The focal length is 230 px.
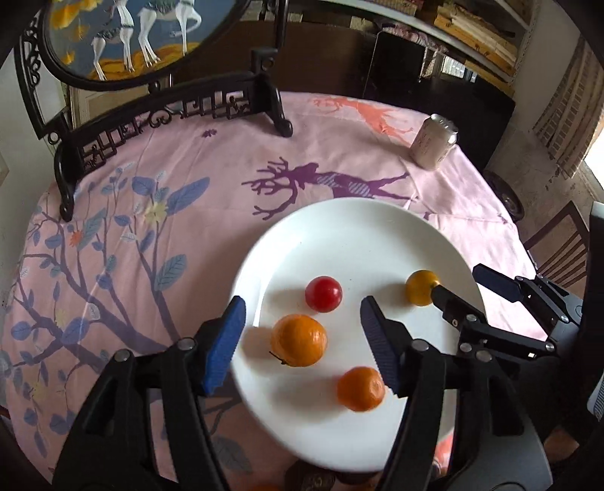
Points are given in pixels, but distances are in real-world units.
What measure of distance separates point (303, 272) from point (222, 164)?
0.183 metres

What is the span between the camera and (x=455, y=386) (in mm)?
61

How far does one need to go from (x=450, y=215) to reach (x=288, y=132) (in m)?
0.275

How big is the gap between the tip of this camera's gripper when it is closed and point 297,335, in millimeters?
32

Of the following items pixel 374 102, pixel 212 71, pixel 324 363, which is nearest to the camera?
pixel 324 363

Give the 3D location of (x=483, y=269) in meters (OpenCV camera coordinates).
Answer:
(0.161, 0.026, 0.159)

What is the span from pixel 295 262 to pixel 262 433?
155 millimetres

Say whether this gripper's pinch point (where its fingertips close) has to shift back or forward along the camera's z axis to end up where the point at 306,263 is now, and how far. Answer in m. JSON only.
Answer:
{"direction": "forward", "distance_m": 0.083}

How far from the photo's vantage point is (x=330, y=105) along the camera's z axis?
1.408 feet

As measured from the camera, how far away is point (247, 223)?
0.772 feet

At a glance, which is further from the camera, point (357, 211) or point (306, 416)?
point (357, 211)

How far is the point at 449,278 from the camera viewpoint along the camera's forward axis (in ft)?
0.717

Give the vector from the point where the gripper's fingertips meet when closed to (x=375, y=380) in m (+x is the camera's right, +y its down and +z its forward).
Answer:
(0.054, 0.067, 0.009)

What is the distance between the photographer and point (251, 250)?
0.601 feet

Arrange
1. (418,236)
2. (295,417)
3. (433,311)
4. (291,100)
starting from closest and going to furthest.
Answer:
(295,417), (433,311), (418,236), (291,100)

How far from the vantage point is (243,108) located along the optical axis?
1.114ft

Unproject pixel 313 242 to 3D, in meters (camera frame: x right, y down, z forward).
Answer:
(0.011, 0.002, 0.220)

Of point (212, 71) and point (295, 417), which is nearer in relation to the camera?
point (295, 417)

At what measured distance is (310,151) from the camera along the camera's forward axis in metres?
0.325

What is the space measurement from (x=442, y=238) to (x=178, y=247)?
0.283m

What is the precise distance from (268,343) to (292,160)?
0.235 m

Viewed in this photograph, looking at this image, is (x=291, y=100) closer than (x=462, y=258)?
No

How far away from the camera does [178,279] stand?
19.3 cm

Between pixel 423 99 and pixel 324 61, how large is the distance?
1.611m

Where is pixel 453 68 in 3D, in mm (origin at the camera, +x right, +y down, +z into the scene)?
(1556, -1763, 1499)

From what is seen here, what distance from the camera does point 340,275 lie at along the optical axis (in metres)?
0.215

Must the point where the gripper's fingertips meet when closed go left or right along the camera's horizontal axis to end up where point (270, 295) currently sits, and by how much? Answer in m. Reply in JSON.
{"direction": "left", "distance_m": 0.026}
